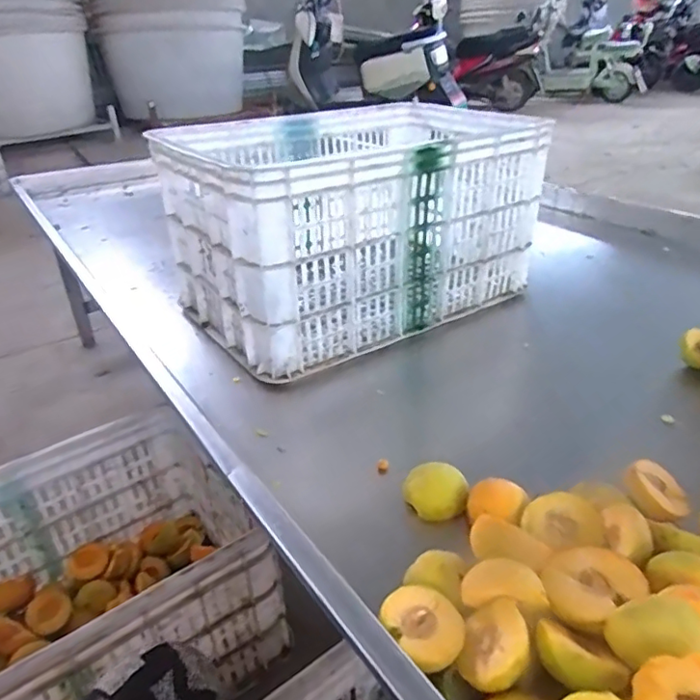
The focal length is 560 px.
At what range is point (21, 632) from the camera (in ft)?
2.488

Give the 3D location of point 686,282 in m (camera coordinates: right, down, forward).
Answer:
(0.698, -0.139, 1.159)

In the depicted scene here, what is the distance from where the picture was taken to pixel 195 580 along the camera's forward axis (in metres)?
0.638

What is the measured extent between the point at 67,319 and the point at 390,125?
4.217ft

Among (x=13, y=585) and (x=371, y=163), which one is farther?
(x=13, y=585)

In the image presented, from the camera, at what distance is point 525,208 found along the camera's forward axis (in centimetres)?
85.9

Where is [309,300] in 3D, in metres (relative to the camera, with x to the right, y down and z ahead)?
(-0.049, -0.061, 0.688)

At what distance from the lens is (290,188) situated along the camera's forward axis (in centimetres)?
60.4

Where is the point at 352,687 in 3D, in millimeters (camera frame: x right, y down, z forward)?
(2, 339, 561)

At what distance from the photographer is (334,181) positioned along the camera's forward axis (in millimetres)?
637

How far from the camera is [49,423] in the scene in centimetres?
144.1

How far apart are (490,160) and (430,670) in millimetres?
640

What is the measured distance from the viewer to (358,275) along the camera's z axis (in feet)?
2.374

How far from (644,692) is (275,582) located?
1.688 feet

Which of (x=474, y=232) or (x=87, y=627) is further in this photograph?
(x=474, y=232)

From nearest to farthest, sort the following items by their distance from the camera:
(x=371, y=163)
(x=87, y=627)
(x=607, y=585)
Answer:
(x=607, y=585), (x=87, y=627), (x=371, y=163)

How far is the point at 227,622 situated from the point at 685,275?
1.088 meters

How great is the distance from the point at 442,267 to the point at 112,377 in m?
1.084

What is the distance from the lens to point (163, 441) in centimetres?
93.9

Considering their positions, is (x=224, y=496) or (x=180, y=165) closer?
(x=180, y=165)

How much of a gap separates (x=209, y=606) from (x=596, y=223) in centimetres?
114.6

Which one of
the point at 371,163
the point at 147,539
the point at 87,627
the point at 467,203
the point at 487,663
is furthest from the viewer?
the point at 147,539

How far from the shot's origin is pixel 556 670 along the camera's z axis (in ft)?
1.165
